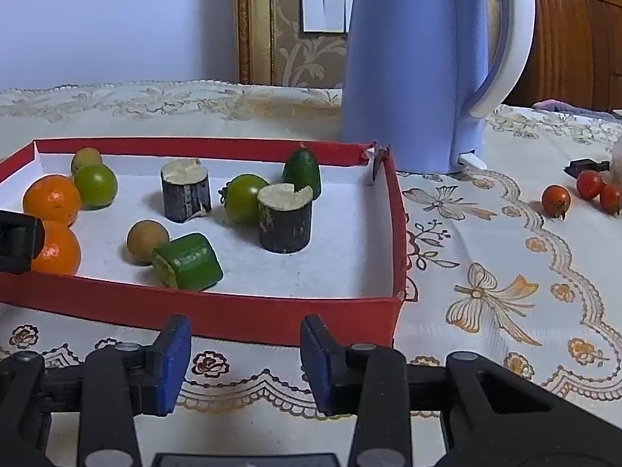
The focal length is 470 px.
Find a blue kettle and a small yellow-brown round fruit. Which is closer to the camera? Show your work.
Blue kettle: at (421, 85), depth ≈ 36.5 cm
Small yellow-brown round fruit: at (145, 235), depth ≈ 27.8 cm
Comparison: 27.8 < 36.5
Closer to the camera: small yellow-brown round fruit
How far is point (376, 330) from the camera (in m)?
0.21
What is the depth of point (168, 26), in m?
0.95
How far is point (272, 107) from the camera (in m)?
0.58
